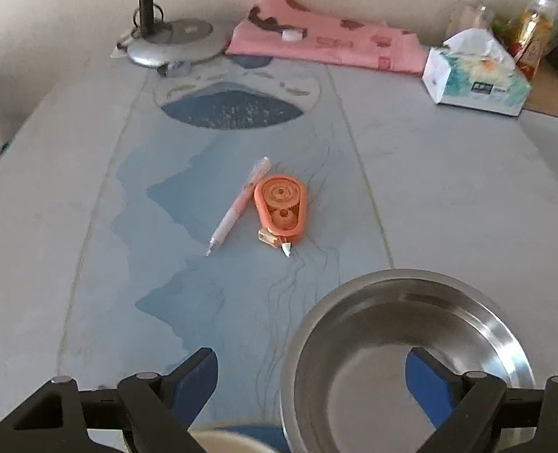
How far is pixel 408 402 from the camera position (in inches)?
10.65

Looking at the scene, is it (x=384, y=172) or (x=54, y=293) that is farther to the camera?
(x=384, y=172)

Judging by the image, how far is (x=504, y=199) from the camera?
439 mm

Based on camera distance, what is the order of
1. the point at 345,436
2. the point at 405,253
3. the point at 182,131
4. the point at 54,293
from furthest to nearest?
the point at 182,131
the point at 405,253
the point at 54,293
the point at 345,436

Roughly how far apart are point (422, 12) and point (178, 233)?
2.582 feet

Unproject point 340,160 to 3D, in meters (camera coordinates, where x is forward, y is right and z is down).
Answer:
(0.458, 0.072, -0.079)

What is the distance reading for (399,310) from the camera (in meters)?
0.281

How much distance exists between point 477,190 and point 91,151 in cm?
48.4

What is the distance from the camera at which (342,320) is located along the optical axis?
26.9 centimetres

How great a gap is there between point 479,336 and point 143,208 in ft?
1.102

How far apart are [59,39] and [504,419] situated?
3.376 ft

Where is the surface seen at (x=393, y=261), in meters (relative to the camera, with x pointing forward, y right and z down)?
(0.363, 0.109, 0.033)

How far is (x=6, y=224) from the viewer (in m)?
0.365

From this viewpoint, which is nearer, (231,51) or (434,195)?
(434,195)

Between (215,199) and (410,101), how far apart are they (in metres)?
0.363

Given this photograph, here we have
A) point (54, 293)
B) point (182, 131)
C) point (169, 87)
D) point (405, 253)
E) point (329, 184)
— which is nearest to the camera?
point (54, 293)

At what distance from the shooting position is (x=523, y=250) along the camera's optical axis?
384 millimetres

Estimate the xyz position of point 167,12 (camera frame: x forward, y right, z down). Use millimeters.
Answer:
(763, -257, -483)

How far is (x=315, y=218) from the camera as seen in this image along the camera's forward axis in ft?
1.292

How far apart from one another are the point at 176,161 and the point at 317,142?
172 millimetres

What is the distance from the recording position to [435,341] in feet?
0.942

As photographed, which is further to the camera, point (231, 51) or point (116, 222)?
point (231, 51)

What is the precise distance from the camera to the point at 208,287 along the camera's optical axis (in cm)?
33.3
